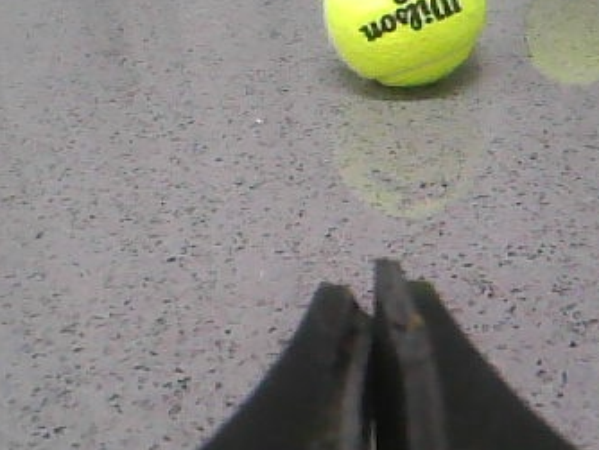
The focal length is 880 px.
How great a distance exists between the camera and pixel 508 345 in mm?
233

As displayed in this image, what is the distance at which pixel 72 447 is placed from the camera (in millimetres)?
220

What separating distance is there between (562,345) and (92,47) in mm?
325

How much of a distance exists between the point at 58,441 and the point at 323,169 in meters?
0.144

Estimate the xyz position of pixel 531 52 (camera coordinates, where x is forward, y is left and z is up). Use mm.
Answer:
(411, -112, 83)

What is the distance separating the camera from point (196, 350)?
0.246m

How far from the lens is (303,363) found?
0.325 feet

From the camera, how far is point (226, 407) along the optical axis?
0.225m

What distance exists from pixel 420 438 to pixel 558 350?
0.513ft

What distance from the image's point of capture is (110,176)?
0.339 m

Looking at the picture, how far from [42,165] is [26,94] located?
0.085 m

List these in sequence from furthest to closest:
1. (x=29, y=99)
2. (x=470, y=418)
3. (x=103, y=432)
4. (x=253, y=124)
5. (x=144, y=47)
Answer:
(x=144, y=47)
(x=29, y=99)
(x=253, y=124)
(x=103, y=432)
(x=470, y=418)

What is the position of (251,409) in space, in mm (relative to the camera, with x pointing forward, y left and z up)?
(89, 5, -18)

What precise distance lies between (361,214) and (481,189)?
0.044 m

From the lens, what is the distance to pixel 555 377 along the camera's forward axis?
221 mm

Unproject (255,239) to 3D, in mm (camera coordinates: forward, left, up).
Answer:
(291, 14, -5)

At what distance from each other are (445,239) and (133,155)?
0.139 metres

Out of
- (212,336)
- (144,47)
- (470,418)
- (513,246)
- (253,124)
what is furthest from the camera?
(144,47)

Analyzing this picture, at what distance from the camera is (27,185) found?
1.115 ft

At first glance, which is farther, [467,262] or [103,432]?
[467,262]

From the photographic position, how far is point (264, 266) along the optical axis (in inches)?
10.90

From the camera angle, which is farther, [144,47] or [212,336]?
[144,47]

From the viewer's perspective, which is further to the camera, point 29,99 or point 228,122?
point 29,99
